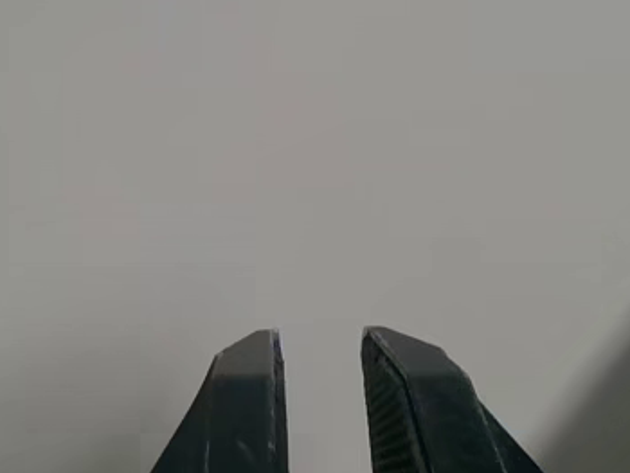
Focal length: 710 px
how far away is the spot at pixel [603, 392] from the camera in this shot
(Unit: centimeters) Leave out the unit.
14.6
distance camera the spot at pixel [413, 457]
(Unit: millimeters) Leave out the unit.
68
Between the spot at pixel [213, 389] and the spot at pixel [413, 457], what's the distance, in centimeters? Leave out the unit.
2.2
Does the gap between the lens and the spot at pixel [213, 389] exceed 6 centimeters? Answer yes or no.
Yes
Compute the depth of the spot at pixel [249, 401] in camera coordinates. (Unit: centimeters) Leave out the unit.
7.4
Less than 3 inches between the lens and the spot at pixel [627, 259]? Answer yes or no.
No
